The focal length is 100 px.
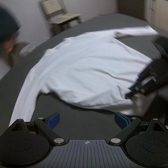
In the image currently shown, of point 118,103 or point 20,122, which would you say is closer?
point 20,122

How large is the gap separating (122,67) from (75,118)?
229 millimetres

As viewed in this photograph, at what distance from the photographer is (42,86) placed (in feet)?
1.154

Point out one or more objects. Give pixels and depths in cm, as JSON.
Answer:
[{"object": "pale chair", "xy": [60, 16], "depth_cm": 138.8}, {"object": "white long-sleeved shirt", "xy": [87, 67], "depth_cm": 35.5}, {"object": "dark grey table", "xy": [74, 123], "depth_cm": 24.7}]

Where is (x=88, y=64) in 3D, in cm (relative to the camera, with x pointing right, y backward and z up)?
(1.7, -36.2, 7.4)

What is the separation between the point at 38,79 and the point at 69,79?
0.487 ft

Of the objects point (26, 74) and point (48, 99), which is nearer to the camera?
point (48, 99)

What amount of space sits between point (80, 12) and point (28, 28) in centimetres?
109.8

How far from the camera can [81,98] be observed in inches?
11.02

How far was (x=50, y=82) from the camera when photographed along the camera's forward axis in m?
0.351

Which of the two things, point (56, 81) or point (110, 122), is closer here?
point (110, 122)

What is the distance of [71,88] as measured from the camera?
30.9 centimetres

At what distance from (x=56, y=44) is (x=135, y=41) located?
17.64 inches

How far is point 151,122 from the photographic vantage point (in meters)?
0.075

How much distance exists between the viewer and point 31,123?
8.7cm

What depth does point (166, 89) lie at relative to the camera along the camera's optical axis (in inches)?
9.18

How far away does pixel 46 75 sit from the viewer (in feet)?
1.261

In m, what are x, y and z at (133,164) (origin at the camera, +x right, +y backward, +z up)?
(0.027, -0.033, -0.043)
